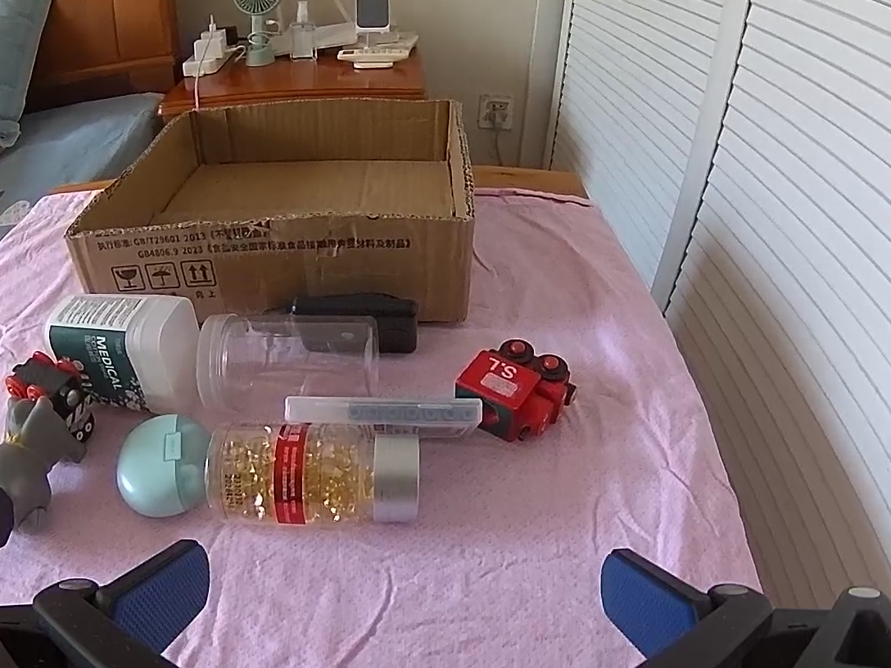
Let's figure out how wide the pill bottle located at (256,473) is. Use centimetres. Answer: 4.3 centimeters
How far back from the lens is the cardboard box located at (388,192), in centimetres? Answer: 49.0 centimeters
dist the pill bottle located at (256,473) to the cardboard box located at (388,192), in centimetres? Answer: 31.9 centimeters
